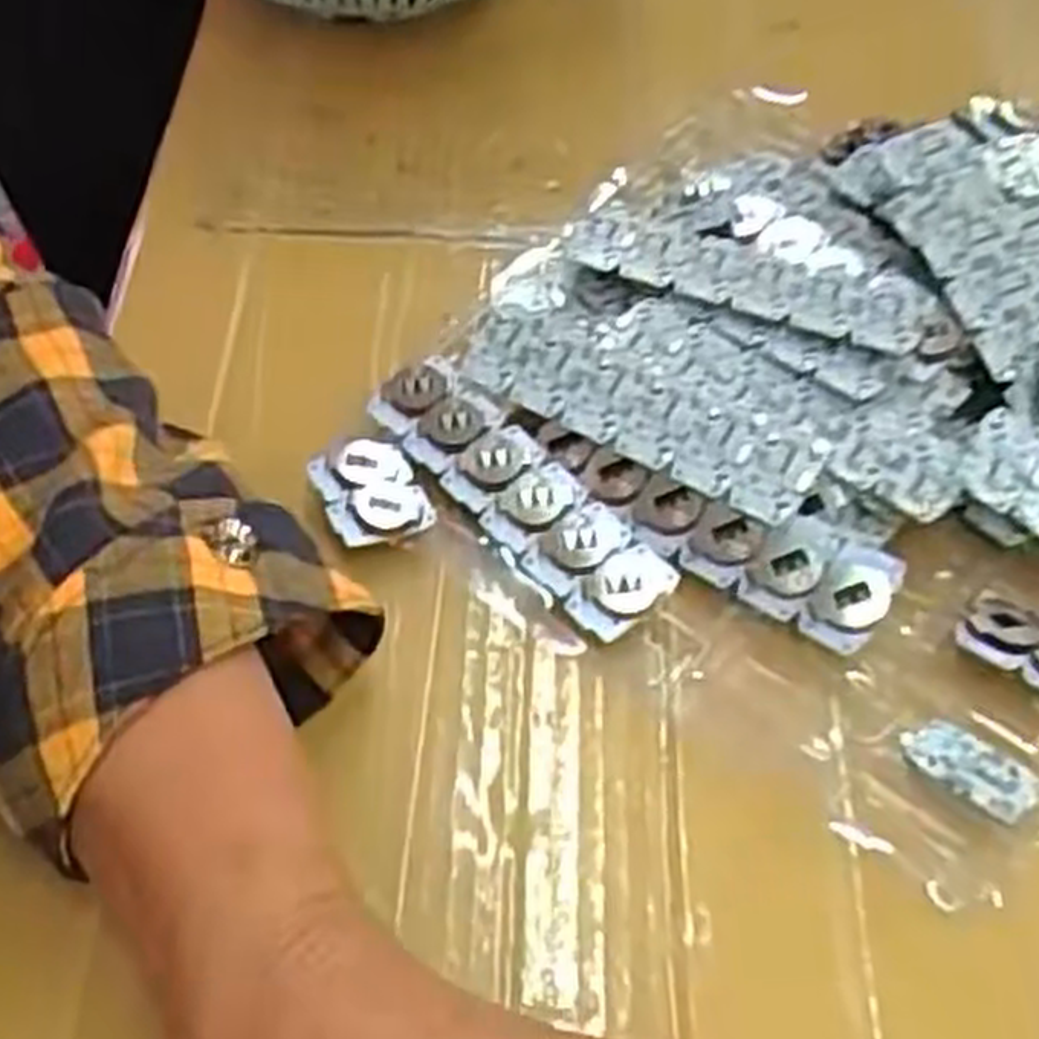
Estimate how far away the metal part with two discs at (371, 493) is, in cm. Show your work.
Opposite edges: (344, 441), (396, 545)
True span ≈ 3.4 cm
Span in the image = √((396 - 344)² + (545 - 441)²) = 116 px
Focal length ≈ 1200 px
Depth = focal length · true span / span in the image = 1200 · 3.4 / 116 = 35.2 cm
